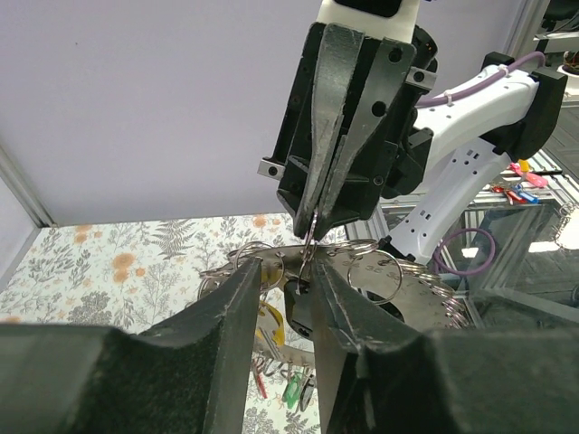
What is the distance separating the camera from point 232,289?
0.337 feet

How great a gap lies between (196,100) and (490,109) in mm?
519

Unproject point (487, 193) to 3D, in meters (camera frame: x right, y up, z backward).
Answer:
(0.480, 0.068, -0.857)

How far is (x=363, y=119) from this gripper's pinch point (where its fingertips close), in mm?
82

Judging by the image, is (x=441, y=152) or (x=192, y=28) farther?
(x=192, y=28)

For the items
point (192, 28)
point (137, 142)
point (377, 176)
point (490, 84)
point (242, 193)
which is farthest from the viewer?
point (242, 193)

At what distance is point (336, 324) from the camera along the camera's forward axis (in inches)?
3.12

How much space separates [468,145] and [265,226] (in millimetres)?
452

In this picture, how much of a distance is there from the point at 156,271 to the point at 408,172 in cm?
56.7

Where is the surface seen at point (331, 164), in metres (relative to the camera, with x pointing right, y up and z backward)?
(0.018, 0.026, -0.159)

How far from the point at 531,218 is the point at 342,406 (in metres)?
1.044

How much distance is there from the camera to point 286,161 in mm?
212

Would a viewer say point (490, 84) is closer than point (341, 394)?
No

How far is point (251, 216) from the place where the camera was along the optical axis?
32.37 inches

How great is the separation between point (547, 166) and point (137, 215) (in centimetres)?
107.5

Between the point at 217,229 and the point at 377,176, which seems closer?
the point at 377,176

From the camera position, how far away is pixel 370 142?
0.657 feet

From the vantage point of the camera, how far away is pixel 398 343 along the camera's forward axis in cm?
6.5

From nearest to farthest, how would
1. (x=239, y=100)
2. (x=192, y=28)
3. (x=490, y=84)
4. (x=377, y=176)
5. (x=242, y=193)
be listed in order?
(x=377, y=176) → (x=490, y=84) → (x=192, y=28) → (x=239, y=100) → (x=242, y=193)

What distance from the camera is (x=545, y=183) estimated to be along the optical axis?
0.870 m

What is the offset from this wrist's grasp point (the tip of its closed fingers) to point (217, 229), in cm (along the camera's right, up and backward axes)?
(-16.4, 0.2, -64.9)

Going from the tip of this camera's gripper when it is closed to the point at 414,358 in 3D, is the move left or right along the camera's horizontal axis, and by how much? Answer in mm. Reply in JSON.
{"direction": "right", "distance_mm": 16}

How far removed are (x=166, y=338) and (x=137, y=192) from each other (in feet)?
2.747

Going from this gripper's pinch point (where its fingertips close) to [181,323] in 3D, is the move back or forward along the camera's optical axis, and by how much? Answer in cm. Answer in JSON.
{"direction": "back", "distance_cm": 7.1}

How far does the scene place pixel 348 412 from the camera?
64mm

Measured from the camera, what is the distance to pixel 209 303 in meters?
0.093

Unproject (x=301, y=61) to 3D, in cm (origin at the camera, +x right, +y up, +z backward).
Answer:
(0.6, 9.3, -20.3)
